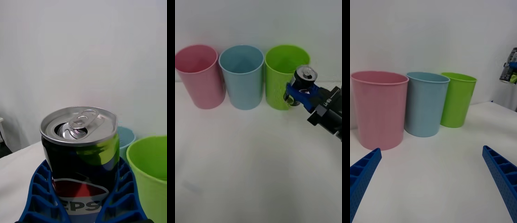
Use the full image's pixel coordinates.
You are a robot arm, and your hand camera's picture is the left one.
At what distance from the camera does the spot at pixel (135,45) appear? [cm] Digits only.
34.9

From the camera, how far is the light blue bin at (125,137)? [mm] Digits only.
421

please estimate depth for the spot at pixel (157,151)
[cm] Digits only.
33.1

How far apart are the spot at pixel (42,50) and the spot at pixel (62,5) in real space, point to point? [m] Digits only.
0.241

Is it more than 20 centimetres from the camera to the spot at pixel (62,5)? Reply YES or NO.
YES

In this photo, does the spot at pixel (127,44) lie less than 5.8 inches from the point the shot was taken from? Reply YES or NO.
NO

